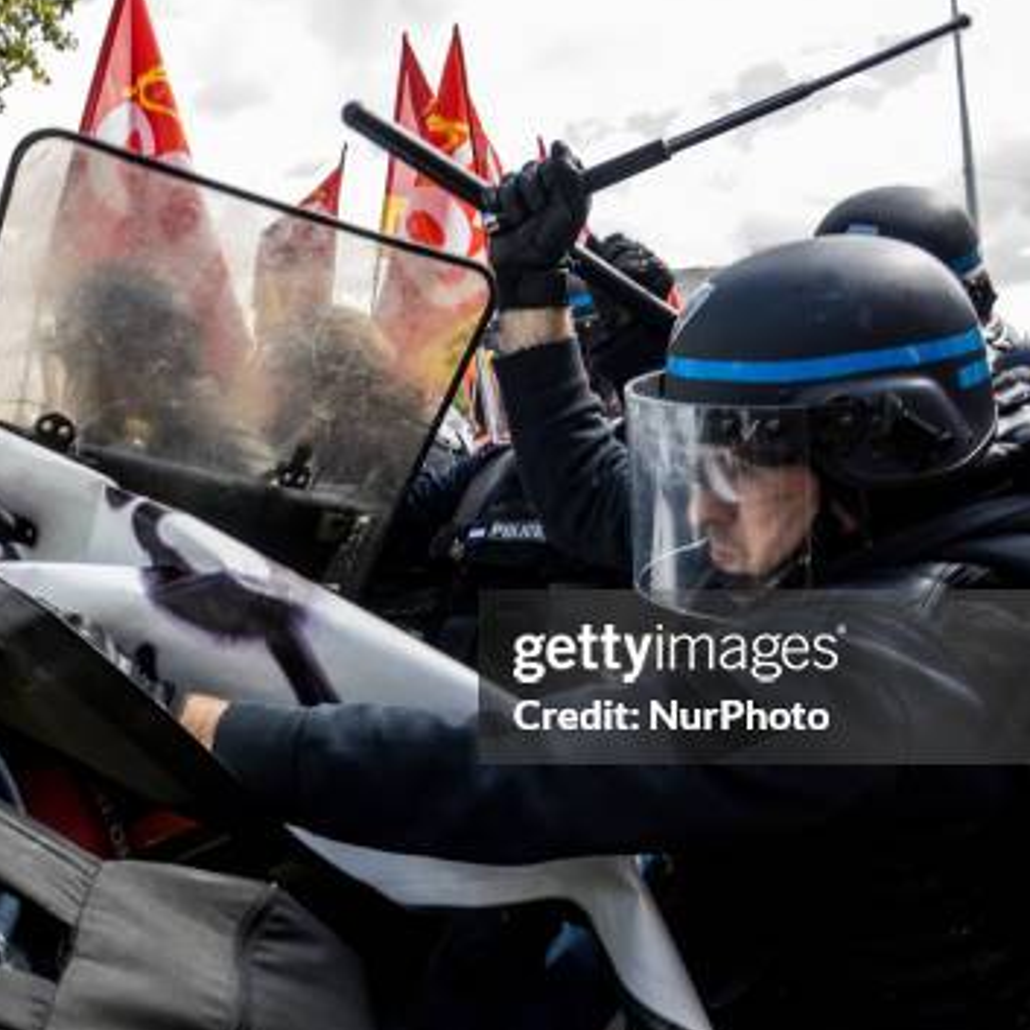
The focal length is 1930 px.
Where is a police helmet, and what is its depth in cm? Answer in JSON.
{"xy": [920, 231], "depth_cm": 272.9}
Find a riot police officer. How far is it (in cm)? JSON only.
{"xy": [491, 497], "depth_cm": 264.9}
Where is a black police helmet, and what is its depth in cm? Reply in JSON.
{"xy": [841, 357], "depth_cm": 159.4}
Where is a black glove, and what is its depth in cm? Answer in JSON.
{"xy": [538, 231], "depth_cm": 204.8}
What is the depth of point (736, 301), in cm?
163.4
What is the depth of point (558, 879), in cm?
143.1
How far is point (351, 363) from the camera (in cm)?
176.0
